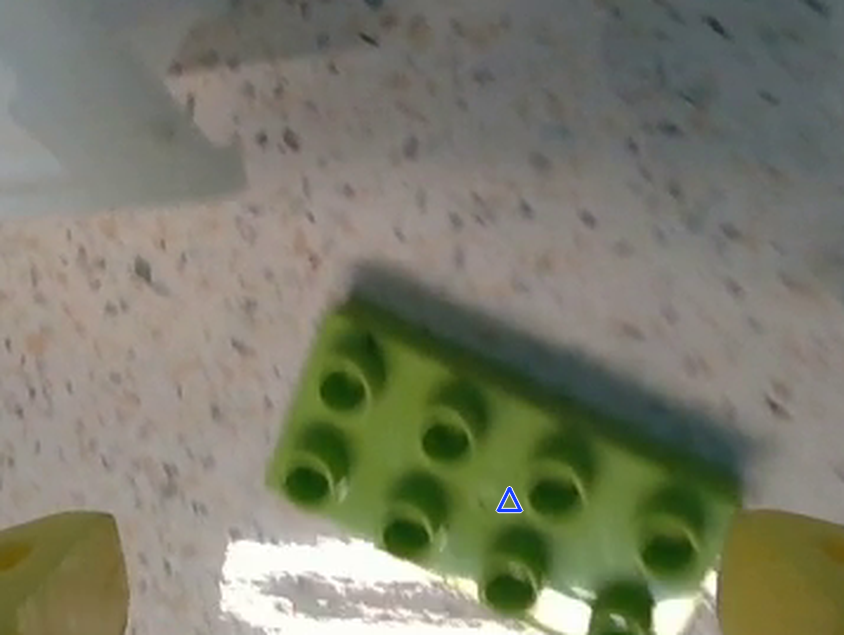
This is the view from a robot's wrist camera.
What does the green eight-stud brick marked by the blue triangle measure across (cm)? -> 3 cm
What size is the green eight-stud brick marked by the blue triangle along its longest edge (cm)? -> 6 cm
